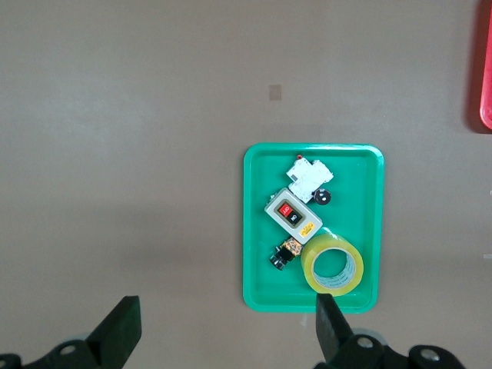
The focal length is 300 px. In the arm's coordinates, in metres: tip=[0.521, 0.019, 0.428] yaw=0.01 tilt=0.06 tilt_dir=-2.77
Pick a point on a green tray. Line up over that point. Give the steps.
Green tray: at (262, 231)
Where the gripper would land: (255, 196)
Error right in the picture: about 0.012 m
Error up in the picture: about -0.073 m
Picture right, in the arm's axes = (cos(yaw), sin(yaw)) = (cos(0.01), sin(0.01)) = (1.000, 0.010)
Picture up, in the arm's axes = (-sin(yaw), cos(yaw)) = (-0.010, 1.000)
Move = error right * picture right + error up * picture up = 0.012 * (1.000, 0.010) + (-0.073) * (-0.010, 1.000) = (0.013, -0.073) m
Target = tip + move = (0.521, 0.019) + (0.013, -0.073) = (0.534, -0.054) m
Length of the move = sqrt(0.013^2 + (-0.073)^2) = 0.074 m
Lined up to begin with (within 0.02 m)? 0.074 >= 0.02, so no
